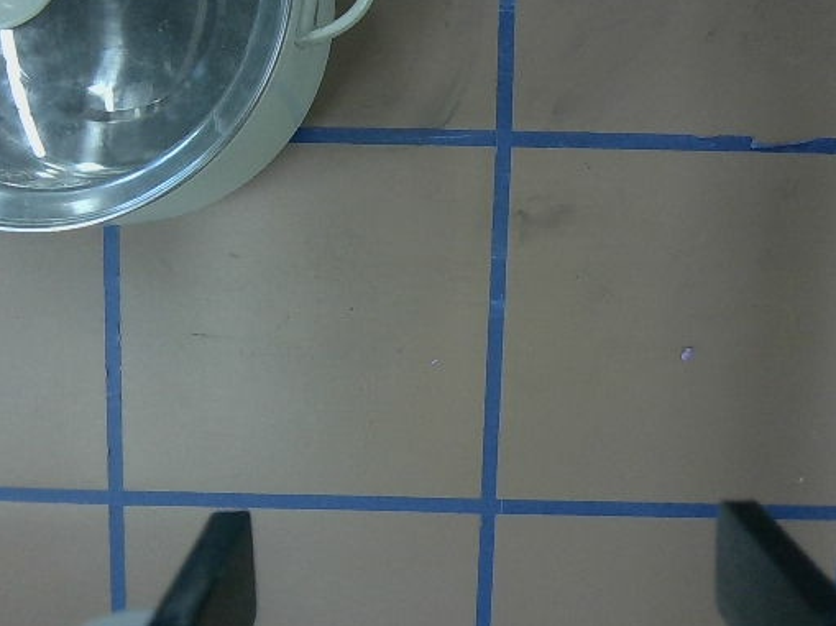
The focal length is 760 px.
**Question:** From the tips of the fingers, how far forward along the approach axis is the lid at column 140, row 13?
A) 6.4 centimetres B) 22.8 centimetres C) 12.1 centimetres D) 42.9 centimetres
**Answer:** B)

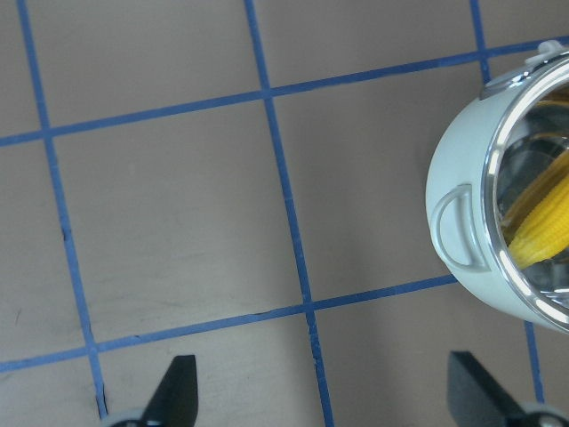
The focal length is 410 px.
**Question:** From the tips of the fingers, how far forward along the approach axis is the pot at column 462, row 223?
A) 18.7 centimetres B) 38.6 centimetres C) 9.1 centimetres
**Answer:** A)

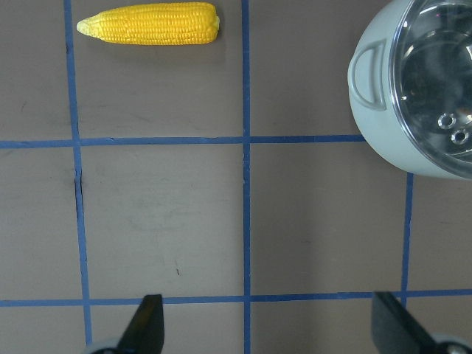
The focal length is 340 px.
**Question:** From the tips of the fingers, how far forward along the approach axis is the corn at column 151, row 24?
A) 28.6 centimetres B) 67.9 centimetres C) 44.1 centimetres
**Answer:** A)

